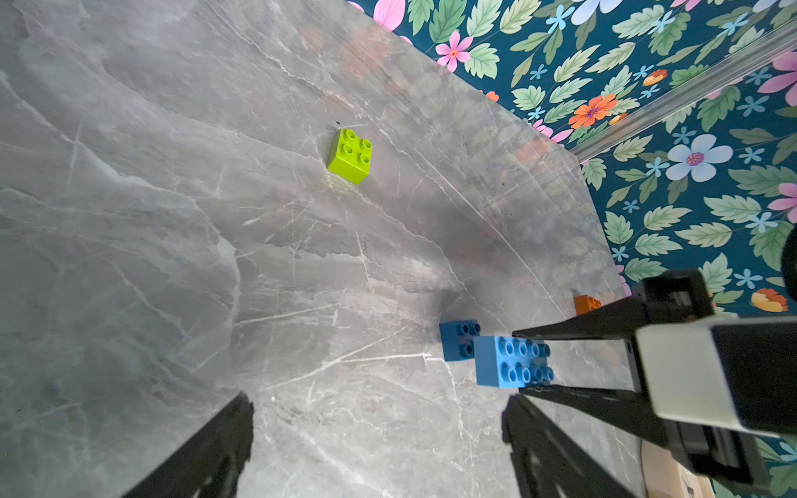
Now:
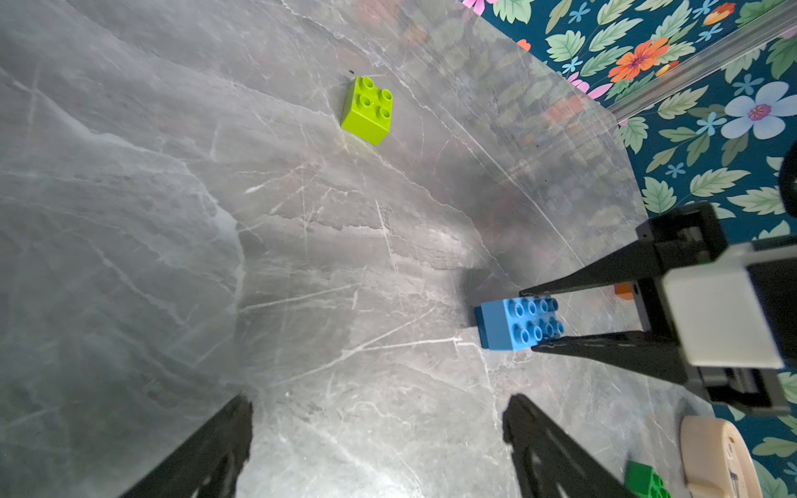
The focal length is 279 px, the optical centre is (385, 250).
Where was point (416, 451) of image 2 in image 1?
[386, 455]
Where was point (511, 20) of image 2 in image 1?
[480, 76]
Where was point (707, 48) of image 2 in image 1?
[649, 104]
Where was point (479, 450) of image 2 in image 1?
[445, 456]
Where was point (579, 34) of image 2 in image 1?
[540, 88]
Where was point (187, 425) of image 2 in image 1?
[186, 422]
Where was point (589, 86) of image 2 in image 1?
[553, 131]
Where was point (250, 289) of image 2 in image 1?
[244, 306]
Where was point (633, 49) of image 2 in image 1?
[587, 102]
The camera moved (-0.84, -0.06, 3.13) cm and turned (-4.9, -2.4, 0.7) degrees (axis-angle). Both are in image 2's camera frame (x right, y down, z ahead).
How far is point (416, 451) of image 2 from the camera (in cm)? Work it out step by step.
Match in image 1: (386, 455)
Lens distortion: small, but non-square pixels can throw off triangulation
Depth ≈ 17.1 cm
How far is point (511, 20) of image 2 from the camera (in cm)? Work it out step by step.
Match in image 1: (480, 76)
Lens distortion: small, but non-square pixels can throw off triangulation
Depth ≈ 41.7 cm
